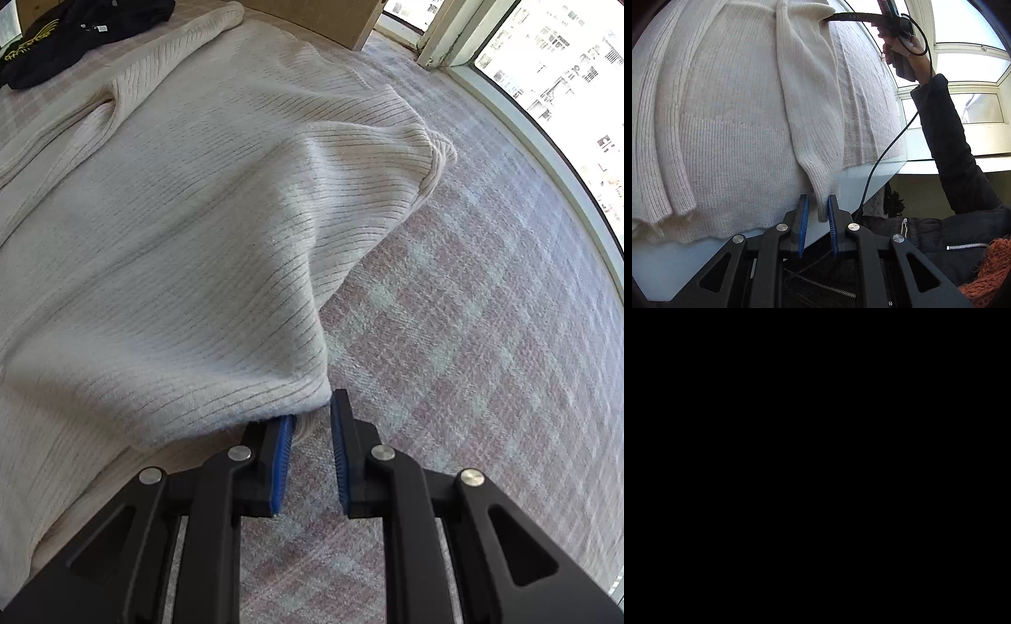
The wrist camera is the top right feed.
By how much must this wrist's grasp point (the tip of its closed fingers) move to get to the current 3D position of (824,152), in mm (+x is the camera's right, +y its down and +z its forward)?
(6, -43, 15)

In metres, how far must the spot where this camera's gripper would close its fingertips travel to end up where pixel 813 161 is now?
0.035

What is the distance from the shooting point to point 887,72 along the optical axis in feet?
2.440

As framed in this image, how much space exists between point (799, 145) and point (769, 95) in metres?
0.053

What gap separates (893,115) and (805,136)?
24.88 inches

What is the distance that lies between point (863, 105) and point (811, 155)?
8.24 inches

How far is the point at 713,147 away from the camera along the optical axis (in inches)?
2.98

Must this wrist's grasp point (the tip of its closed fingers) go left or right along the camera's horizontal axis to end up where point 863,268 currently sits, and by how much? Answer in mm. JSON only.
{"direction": "right", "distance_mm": 19}

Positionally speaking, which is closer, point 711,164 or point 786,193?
point 711,164

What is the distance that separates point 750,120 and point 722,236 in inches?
3.47

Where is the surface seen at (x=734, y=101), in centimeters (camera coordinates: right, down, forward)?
(-6.2, -4.3, 8.7)

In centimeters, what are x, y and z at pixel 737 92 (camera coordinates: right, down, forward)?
(-6.1, -5.2, 8.8)

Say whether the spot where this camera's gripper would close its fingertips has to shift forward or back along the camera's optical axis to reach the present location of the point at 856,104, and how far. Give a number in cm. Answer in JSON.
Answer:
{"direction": "forward", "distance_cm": 12.0}

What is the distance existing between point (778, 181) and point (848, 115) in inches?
6.26

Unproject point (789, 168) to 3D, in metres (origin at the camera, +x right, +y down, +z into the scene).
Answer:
(-0.025, 0.006, 0.126)

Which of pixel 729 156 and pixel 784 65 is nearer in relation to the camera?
pixel 729 156

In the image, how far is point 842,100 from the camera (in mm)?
211

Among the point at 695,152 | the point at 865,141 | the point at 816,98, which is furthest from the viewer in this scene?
the point at 865,141

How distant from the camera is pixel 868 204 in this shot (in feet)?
3.239

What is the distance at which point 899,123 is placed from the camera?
0.769 meters

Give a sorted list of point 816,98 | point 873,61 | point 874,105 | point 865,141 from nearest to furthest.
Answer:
point 816,98
point 865,141
point 874,105
point 873,61

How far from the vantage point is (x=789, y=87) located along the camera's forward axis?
0.403ft

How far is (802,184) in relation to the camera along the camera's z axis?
134 millimetres

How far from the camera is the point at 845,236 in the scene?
7.6 cm

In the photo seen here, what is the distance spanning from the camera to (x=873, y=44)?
1.834ft

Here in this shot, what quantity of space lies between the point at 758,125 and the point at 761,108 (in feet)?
0.051

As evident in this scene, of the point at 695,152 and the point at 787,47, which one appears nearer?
the point at 695,152
